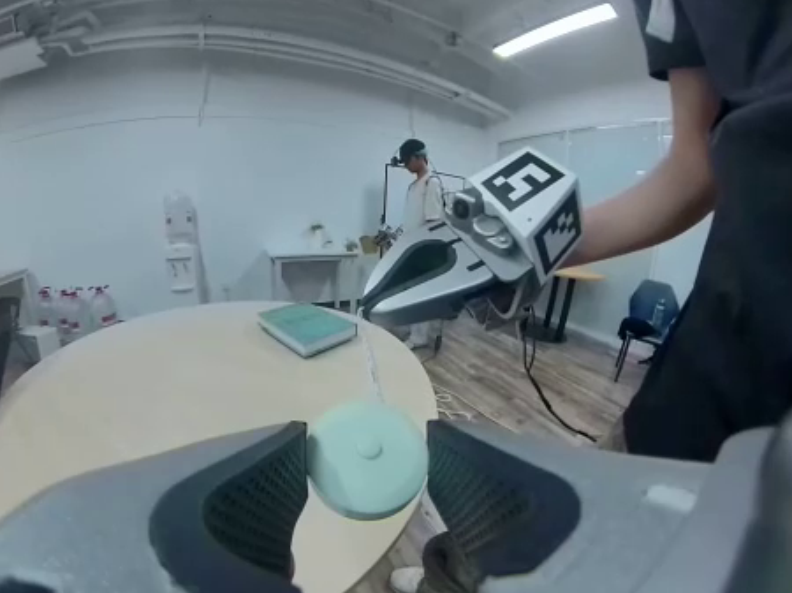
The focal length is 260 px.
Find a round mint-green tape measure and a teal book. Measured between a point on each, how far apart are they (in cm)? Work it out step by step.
Round mint-green tape measure: pixel (366, 461), depth ≈ 9.0 cm
Teal book: pixel (308, 329), depth ≈ 65.9 cm
Difference in the image plane ≈ 14.7 cm
Depth difference = 65.9 − 9.0 = 56.9 cm
Distance = √(difference in the image plane² + depth difference²) = √(14.7² + 56.9²) = 58.8 cm
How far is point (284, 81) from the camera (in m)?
2.40
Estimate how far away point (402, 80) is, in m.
2.54
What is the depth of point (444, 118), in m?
3.37
